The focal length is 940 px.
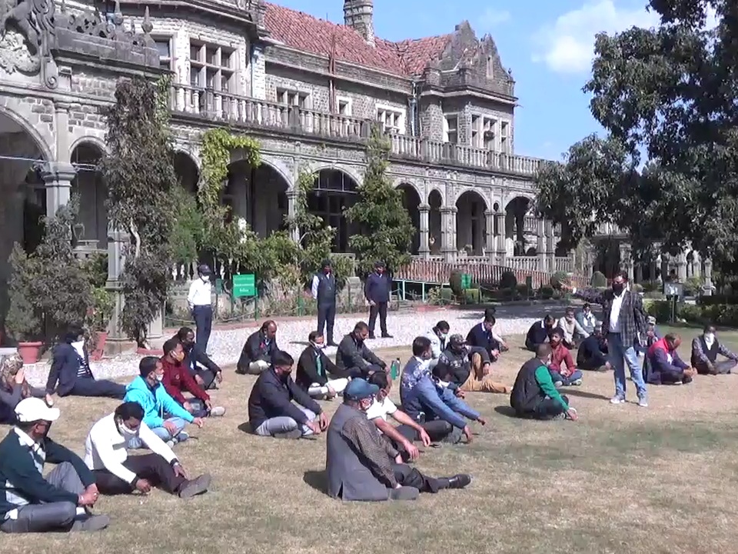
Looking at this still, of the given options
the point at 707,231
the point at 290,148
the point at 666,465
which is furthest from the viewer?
the point at 290,148

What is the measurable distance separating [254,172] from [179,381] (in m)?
17.3

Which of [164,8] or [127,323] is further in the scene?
[164,8]

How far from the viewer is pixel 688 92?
24368 millimetres

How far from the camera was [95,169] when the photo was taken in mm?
17001

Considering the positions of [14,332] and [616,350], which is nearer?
[616,350]

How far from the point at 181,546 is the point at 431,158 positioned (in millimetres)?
26933

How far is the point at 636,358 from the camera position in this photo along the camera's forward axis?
12.6 m

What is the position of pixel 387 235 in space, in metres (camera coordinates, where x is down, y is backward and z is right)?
(-1.26, -28.81, 0.58)

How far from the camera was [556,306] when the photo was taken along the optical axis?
3101 cm

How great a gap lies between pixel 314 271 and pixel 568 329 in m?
10.5

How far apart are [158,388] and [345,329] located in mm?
12062

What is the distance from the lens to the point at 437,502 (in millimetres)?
7860

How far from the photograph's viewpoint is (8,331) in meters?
15.9

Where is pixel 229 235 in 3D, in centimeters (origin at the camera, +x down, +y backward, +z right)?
(-104, -2384, -353)

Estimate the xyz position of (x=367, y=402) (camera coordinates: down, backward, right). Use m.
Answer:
(1.09, -8.13, -0.01)

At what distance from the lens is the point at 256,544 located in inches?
268

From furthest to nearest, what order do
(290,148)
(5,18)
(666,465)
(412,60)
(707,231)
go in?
(412,60) > (290,148) > (707,231) > (5,18) > (666,465)

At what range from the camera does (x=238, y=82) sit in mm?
27604

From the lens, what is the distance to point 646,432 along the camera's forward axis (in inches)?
433

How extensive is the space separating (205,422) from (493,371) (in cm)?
625

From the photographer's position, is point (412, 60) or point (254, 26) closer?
point (254, 26)

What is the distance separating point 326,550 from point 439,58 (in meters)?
33.1
